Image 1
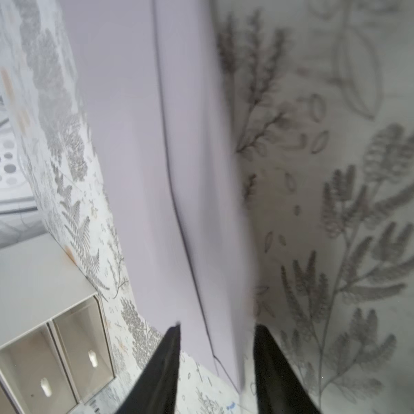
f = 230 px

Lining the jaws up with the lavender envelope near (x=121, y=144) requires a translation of 5.8 centimeters left and 5.7 centimeters up.
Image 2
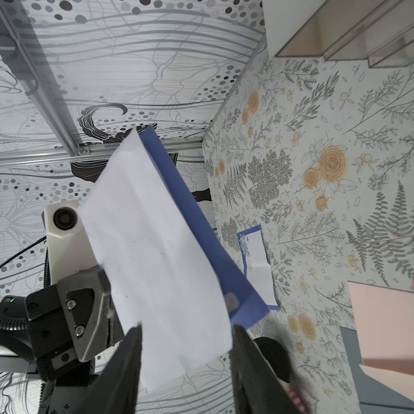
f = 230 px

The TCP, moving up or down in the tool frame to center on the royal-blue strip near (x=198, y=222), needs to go 2.9 centimeters up.
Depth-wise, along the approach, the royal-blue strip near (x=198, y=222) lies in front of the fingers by 4.0 centimeters.
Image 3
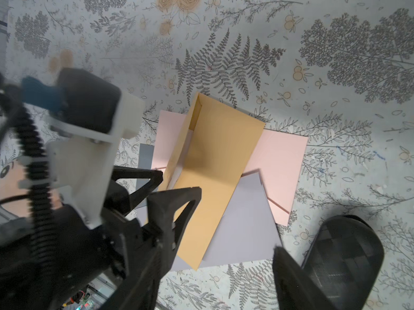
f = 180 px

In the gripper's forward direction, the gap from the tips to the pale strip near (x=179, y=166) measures 16.8 centimeters.
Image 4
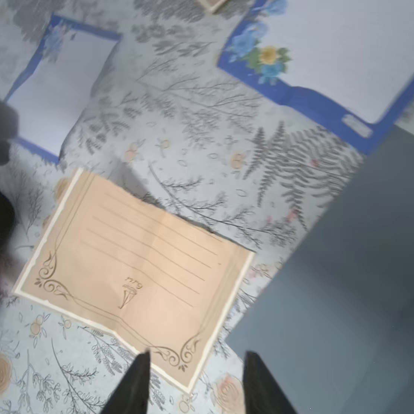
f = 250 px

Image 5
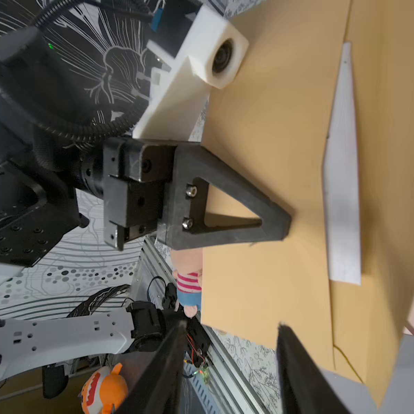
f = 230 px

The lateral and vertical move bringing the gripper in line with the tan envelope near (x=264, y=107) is 2.0 centimeters right and 7.5 centimeters up.
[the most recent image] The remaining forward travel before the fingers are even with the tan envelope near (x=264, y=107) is 9.2 centimeters.
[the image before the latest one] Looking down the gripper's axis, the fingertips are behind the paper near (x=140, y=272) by 14.2 centimeters.
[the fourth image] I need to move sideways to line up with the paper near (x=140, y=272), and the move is 5.8 centimeters left.
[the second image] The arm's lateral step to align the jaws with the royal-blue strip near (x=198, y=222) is 0.6 centimeters right.
